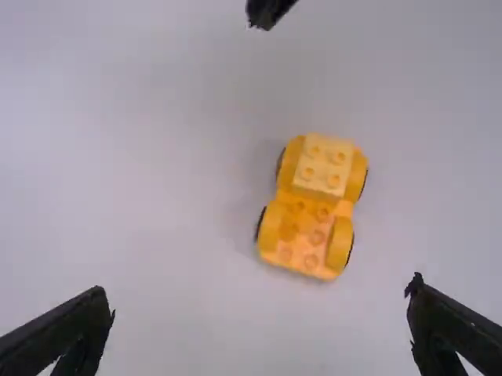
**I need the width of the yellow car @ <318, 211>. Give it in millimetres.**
About 51 mm

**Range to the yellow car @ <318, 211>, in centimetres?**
About 19.6 cm

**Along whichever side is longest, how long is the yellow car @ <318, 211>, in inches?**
About 3.5 in

